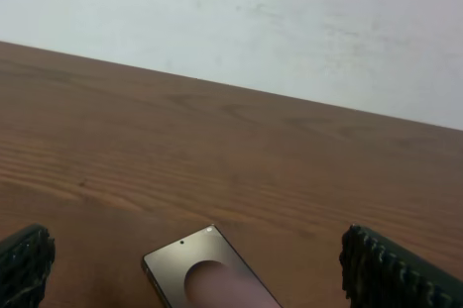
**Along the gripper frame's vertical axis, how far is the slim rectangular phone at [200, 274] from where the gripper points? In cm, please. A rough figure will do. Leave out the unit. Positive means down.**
15

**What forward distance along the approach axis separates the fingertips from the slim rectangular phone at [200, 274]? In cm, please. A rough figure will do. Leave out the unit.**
11

